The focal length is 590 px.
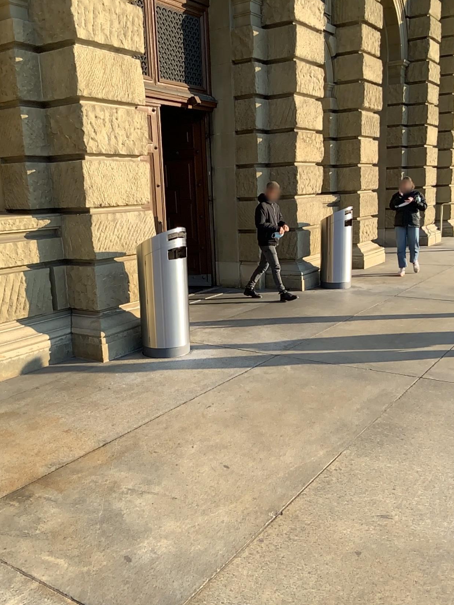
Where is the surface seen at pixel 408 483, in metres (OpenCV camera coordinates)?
(1.00, 1.00, 3.25)

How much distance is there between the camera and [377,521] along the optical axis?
2.90 m

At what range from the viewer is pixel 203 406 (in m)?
4.53

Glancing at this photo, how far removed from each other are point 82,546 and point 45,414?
1.91 m

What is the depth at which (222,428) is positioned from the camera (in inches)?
161

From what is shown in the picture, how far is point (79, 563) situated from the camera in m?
2.65

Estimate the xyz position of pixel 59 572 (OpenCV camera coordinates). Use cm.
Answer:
(-74, 120, 259)

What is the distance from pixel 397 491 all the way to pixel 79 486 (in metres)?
1.78

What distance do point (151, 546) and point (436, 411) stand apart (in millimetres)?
2352

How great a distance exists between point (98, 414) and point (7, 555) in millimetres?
1779

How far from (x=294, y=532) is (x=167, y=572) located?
0.65 meters

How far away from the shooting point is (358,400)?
449 centimetres

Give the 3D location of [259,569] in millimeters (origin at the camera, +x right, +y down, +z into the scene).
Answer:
(141, 1183, 2587)

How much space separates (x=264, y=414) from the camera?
170 inches

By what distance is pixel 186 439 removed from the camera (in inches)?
155

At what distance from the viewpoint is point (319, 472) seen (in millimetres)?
3416

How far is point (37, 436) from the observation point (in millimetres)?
4058
